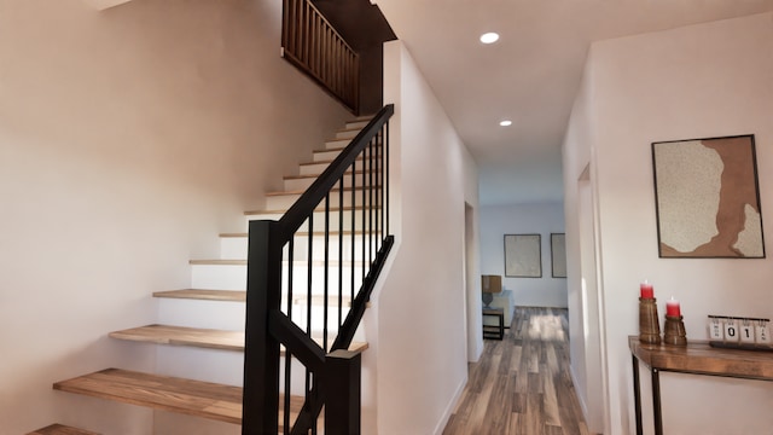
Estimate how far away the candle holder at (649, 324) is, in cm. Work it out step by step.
Endpoints: (647, 298), (649, 344)
True span ≈ 23.2 cm
Span in pixels = sqrt((649 - 647)^2 + (344 - 298)^2) = 46 px
Focal length ≈ 390 px
Depth = focal length * true span / span in pixels = 390 * 23.2 / 46 = 196.7 cm
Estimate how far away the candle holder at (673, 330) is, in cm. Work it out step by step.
Endpoints: (675, 316), (675, 346)
True span ≈ 14.7 cm
Span in pixels = 346 - 316 = 30 px
Depth = focal length * true span / span in pixels = 390 * 14.7 / 30 = 191.1 cm
